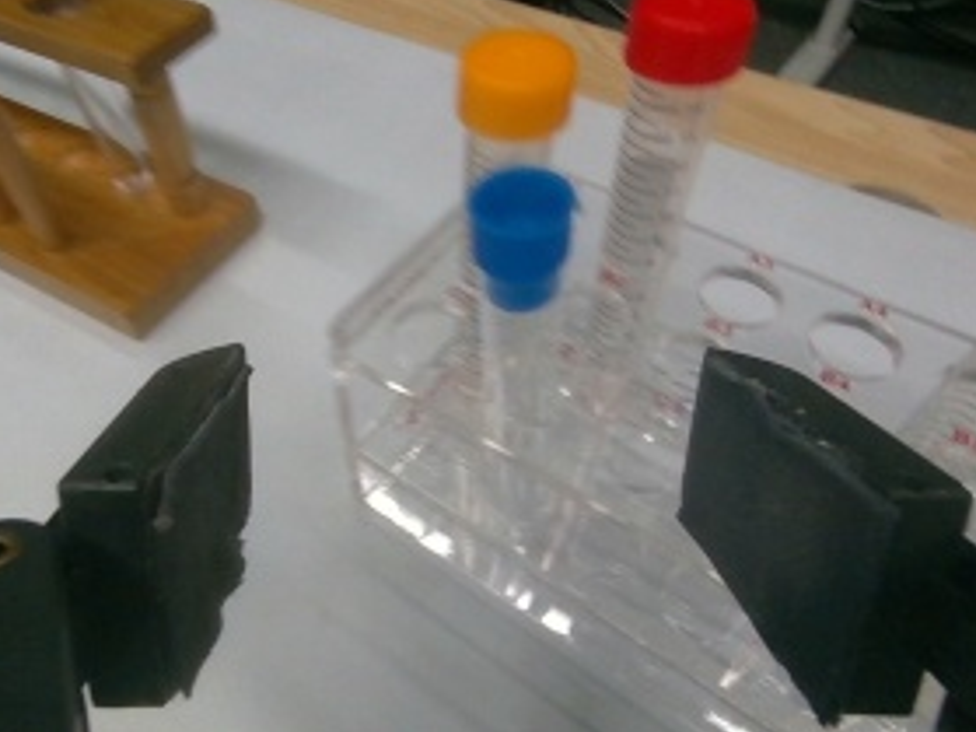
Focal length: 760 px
Could you tell me the width of the orange cap at (515, 89)? Tell me briefly.
=> 1.9 cm or so.
How far back from the lens is the wooden test-tube rack? Tell me briefly.
=> 24.0 cm.
